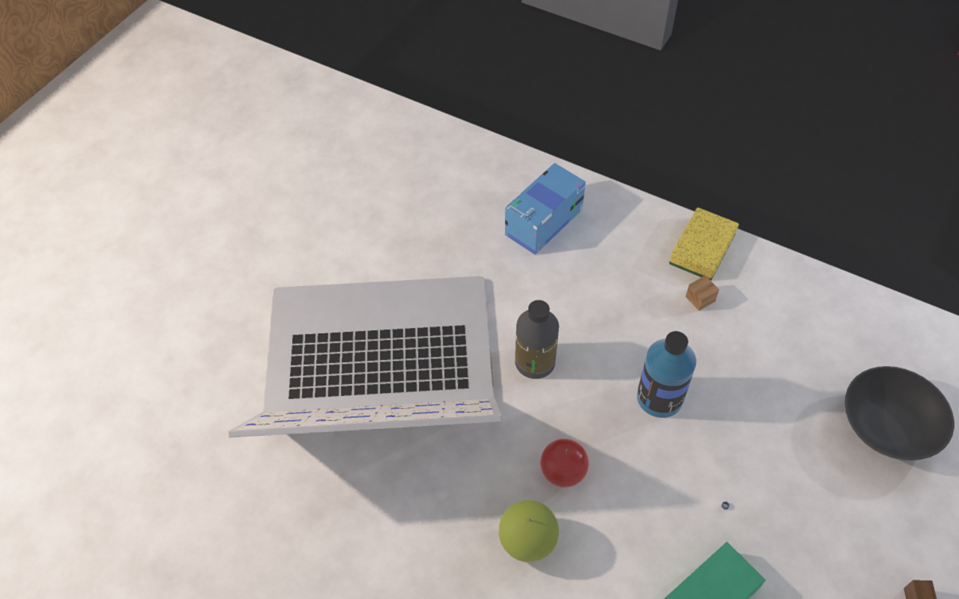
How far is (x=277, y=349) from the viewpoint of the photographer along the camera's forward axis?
1412 millimetres

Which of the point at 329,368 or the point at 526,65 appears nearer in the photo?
the point at 329,368

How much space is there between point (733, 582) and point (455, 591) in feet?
1.159

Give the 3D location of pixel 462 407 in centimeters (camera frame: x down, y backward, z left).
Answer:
(14.5, -125.4, 2.3)

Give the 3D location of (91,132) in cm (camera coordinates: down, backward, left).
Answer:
(-30.2, -169.7, 70.4)

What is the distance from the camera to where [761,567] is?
1224 mm

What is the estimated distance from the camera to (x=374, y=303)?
4.785 ft

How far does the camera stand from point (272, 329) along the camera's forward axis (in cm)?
143.3

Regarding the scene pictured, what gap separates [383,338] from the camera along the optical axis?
1421mm

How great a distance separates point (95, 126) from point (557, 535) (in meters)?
1.131

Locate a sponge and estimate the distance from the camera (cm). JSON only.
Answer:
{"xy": [703, 243], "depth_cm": 149.8}

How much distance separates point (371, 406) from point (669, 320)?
47.6 cm

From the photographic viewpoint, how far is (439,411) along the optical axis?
4.022 feet

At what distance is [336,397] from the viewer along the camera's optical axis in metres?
1.364

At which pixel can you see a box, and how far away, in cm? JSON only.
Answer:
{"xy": [544, 208], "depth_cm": 148.7}

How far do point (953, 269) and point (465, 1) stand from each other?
1.588 metres

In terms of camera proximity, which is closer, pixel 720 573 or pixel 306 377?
pixel 720 573

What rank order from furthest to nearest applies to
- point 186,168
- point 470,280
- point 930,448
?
point 186,168 → point 470,280 → point 930,448

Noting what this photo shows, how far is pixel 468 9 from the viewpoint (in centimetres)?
286.6
